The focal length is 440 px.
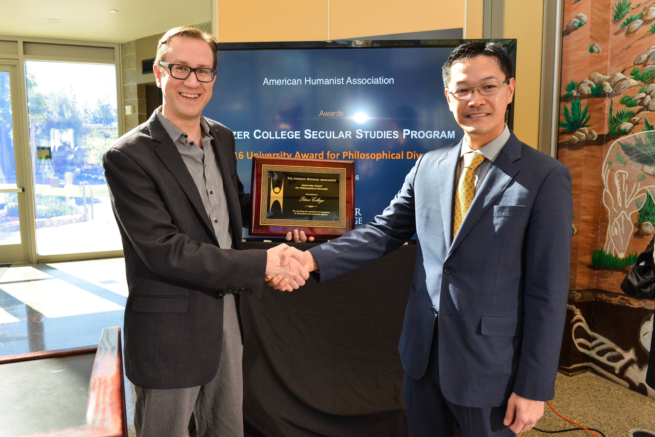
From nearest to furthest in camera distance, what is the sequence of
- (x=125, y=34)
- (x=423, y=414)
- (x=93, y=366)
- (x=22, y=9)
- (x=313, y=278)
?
(x=93, y=366)
(x=423, y=414)
(x=313, y=278)
(x=22, y=9)
(x=125, y=34)

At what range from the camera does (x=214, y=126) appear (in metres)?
1.75

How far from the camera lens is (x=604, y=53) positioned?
3.06 metres

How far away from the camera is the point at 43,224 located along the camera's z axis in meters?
6.67

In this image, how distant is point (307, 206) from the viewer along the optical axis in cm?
204

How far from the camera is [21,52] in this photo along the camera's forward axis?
6279 millimetres

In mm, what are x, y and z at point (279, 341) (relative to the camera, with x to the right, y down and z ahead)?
(-246, 628, 2277)

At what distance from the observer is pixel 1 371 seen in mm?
1115

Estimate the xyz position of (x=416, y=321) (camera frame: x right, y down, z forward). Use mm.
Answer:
(295, 342, 1476)

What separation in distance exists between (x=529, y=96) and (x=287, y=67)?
1826 millimetres

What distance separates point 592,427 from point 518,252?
1986 millimetres

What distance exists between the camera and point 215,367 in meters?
1.50

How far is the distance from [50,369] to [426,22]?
8.62 ft

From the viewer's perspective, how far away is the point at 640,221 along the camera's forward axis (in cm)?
293

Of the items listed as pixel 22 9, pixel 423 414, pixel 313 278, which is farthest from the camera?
pixel 22 9

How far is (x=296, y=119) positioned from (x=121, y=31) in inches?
196

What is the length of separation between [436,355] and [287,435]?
1.24 m

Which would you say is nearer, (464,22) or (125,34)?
(464,22)

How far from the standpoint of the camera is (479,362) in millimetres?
1308

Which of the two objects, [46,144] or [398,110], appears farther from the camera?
[46,144]

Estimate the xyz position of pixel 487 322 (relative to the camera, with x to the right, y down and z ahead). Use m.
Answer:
(0.46, 0.30, 1.29)

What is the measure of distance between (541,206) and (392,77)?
1455mm

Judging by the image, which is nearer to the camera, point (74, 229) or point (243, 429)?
point (243, 429)
